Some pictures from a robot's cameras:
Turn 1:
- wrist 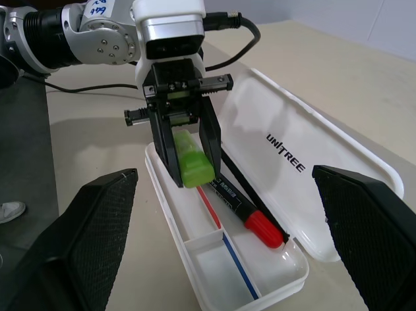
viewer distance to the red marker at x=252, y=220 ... 22.4 cm.
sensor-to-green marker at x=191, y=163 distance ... 19.5 cm.
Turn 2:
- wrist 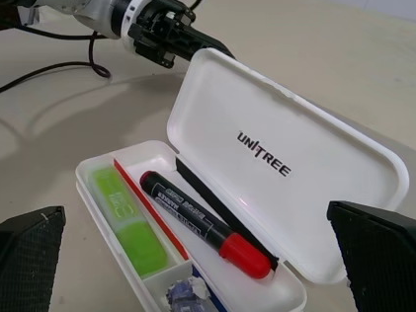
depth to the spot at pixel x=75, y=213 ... 30.8 cm.
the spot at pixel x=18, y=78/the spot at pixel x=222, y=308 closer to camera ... The spot at pixel x=222, y=308.
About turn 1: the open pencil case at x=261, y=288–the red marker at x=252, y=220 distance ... 5.4 cm.
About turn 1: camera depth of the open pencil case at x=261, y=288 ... 19.7 cm.
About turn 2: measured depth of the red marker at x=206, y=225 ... 26.3 cm.
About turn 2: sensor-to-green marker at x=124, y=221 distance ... 27.4 cm.
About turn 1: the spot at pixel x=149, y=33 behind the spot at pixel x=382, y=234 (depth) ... 9.4 cm.
